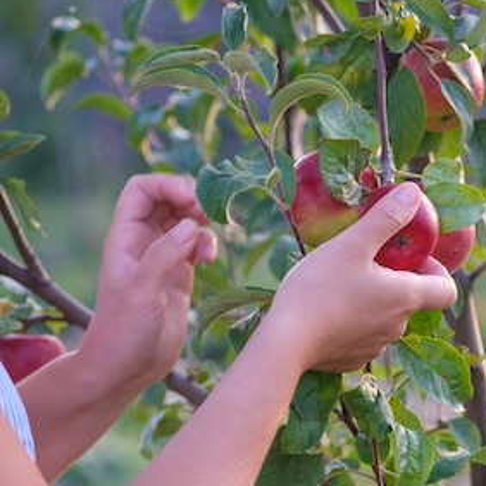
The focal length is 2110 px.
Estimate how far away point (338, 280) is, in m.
1.33
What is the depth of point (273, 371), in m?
1.32
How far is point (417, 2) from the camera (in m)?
1.44
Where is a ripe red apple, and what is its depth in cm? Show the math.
Position in the image: (321, 202)
Edges: (317, 152), (321, 243)
Span in pixels = √((321 − 317)² + (243 − 152)²) = 91 px
Physical span ≈ 6.1 cm
Depth = focal length × physical span / span in pixels = 2110 × 6.1 / 91 = 141.4 cm
